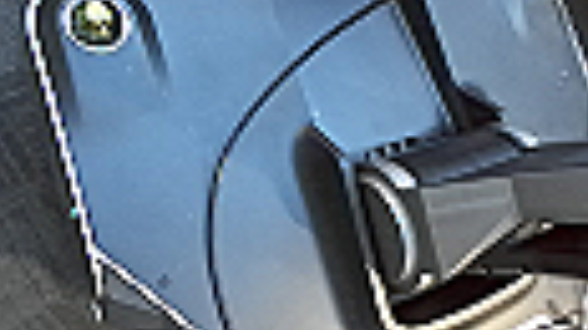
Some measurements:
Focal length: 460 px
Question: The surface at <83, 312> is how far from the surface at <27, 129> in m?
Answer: ~0.264 m

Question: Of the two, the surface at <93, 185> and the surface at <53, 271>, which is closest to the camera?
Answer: the surface at <93, 185>

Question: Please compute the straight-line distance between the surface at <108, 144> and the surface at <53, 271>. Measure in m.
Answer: ~0.331 m

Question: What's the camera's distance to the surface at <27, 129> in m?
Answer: ~0.629 m

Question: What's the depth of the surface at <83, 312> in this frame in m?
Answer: ~0.624 m

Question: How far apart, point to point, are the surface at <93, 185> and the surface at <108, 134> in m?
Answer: ~0.045 m

